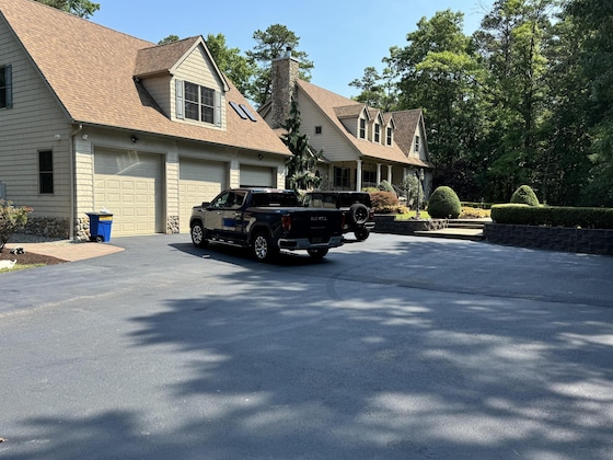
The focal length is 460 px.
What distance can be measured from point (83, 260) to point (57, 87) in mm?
6621

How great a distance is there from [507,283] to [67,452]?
877 cm

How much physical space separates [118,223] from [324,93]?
69.3 ft

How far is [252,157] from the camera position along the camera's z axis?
2179 centimetres

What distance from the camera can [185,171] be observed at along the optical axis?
18.7 meters

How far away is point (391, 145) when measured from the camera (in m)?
35.8

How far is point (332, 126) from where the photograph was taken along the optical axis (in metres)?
30.0

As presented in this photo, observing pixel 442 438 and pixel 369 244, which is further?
pixel 369 244

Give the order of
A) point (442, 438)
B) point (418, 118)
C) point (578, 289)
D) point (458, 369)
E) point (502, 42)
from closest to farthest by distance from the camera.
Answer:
point (442, 438), point (458, 369), point (578, 289), point (418, 118), point (502, 42)

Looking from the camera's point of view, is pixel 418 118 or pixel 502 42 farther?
pixel 502 42

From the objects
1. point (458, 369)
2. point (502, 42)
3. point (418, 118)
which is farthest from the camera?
point (502, 42)

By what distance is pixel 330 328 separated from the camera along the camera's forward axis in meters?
6.01

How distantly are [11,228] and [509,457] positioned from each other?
1230cm

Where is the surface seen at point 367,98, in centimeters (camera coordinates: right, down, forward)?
(750, -1632, 5696)

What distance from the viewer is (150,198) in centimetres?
1722

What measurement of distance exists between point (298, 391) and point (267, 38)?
52291 millimetres

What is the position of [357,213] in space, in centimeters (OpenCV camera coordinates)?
(187, -63, 1695)

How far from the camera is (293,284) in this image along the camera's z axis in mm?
8916

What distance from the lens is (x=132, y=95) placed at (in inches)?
691

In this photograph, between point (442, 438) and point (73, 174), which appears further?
point (73, 174)

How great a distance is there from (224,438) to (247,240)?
8613 mm

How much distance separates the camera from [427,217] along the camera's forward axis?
81.0 feet

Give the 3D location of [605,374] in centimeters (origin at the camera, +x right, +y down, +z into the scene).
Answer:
(295, 142, 458)
